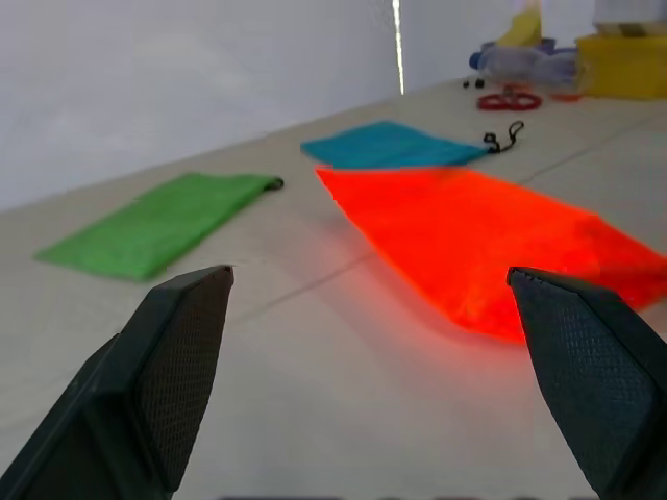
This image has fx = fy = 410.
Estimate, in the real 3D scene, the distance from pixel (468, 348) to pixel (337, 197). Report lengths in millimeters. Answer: 141 mm
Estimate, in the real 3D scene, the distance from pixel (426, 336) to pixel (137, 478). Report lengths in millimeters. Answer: 190 mm
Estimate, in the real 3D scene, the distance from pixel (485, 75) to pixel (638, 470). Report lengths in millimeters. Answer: 810 mm
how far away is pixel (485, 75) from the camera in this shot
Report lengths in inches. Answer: 29.6 in
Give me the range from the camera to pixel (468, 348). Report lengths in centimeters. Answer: 22.1 cm
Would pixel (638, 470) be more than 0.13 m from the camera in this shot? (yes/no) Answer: no
